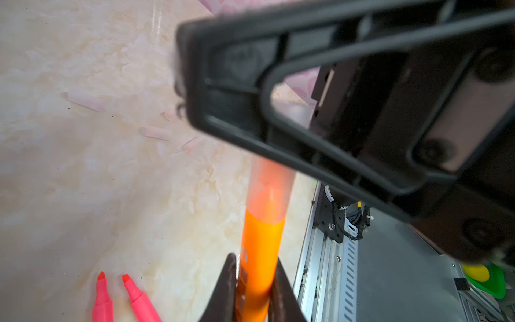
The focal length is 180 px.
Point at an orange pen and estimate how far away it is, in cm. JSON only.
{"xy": [262, 256], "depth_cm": 6.5}
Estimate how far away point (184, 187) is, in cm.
26.8
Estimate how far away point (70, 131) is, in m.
0.230
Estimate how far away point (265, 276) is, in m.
0.067
